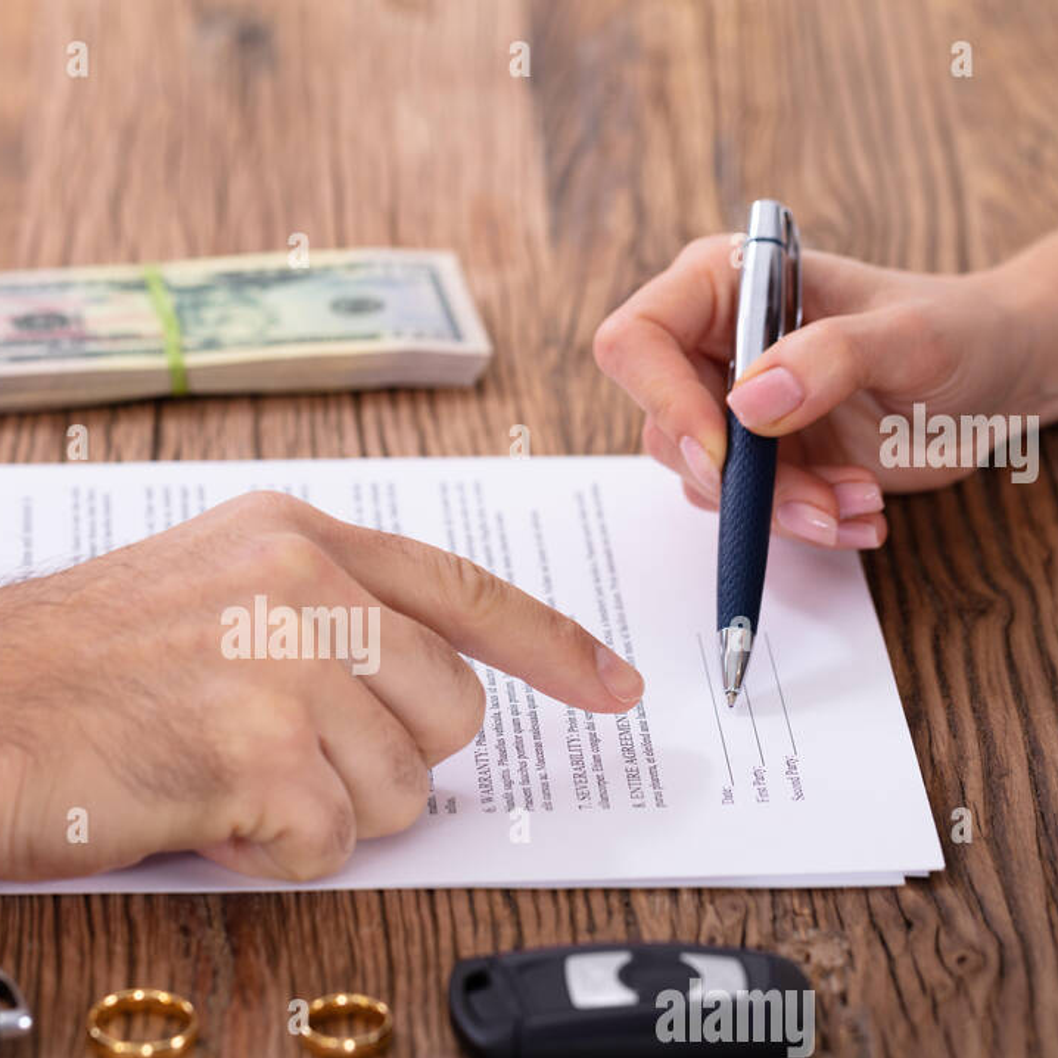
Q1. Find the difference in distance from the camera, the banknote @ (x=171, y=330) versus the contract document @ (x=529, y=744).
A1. approximately 11.5 centimeters

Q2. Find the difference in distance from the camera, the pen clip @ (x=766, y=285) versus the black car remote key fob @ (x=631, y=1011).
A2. approximately 11.3 centimeters

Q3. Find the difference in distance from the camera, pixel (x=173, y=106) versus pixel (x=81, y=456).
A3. approximately 13.7 centimeters

